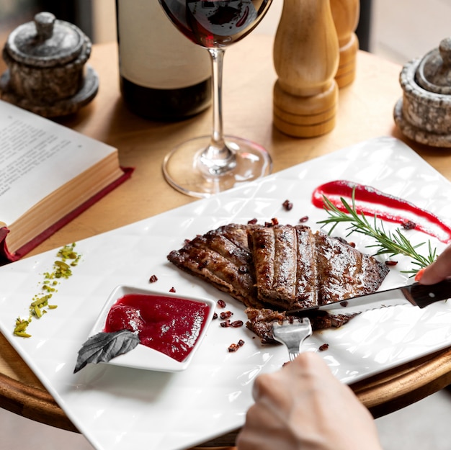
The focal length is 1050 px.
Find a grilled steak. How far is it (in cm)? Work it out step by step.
Location: (280, 265)
Endpoints: (170, 254), (384, 276)
Span in the image = √((384 − 170)² + (276 − 254)²) = 215 px
Real span ≈ 14.7 cm
Distance from the camera = focal length × real span / span in the image = 1050 × 14.7 / 215 = 71.8 cm
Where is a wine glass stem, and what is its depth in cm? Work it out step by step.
Location: (217, 145)
Endpoints: (217, 48), (217, 173)
Span in the image = 173 − 48 = 125 px
Real span ≈ 10.1 cm
Distance from the camera = focal length × real span / span in the image = 1050 × 10.1 / 125 = 84.8 cm
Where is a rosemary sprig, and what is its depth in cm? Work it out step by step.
Location: (378, 234)
Endpoints: (323, 202), (430, 263)
Span in the image = √((430 − 323)² + (263 − 202)²) = 123 px
Real span ≈ 8.7 cm
Distance from the camera = focal length × real span / span in the image = 1050 × 8.7 / 123 = 74.3 cm
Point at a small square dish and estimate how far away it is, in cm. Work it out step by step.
Location: (157, 327)
Endpoints: (98, 317), (204, 334)
Span in the image = √((204 − 98)² + (334 − 317)²) = 107 px
Real span ≈ 6.9 cm
Distance from the camera = focal length × real span / span in the image = 1050 × 6.9 / 107 = 67.7 cm
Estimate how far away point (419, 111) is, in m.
0.842
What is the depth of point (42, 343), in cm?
67.8
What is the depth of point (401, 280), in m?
0.720
